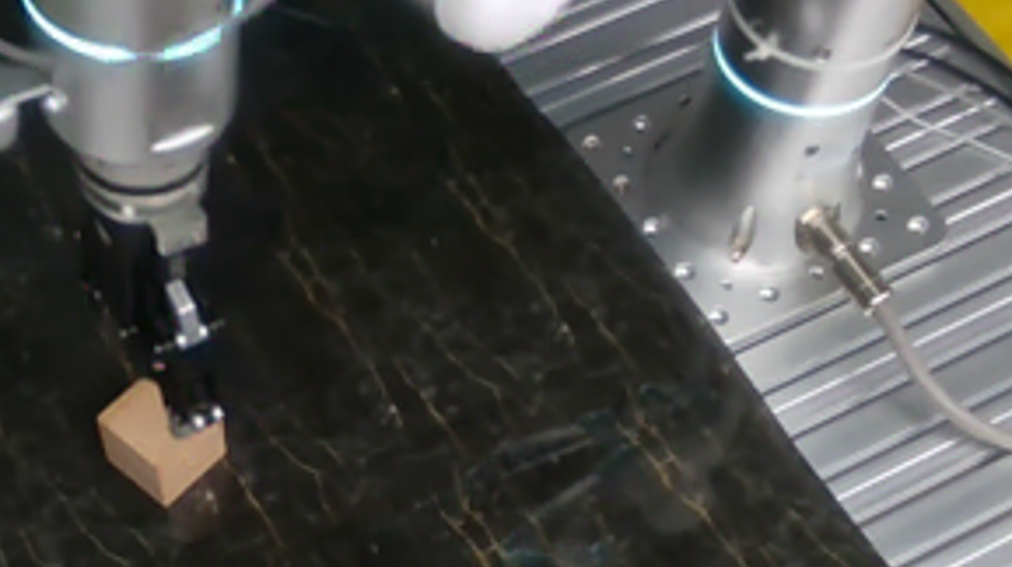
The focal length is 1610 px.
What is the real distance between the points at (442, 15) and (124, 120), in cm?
16.1
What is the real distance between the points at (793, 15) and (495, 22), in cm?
39.3
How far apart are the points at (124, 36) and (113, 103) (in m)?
0.042
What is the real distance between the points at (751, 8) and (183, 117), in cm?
45.1
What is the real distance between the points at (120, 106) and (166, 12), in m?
0.059
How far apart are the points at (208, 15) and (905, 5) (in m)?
0.500
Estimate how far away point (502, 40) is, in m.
0.711
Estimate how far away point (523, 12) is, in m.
0.700
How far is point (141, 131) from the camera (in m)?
0.762
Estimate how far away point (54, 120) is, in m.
0.780
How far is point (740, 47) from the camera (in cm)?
106.9
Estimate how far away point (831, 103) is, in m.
1.070
